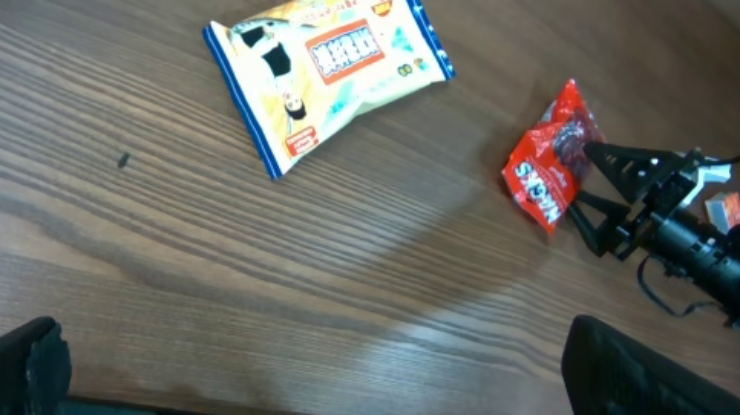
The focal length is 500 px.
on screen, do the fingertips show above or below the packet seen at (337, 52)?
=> below
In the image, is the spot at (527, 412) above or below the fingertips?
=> below
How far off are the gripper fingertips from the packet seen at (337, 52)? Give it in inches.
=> 14.5 in
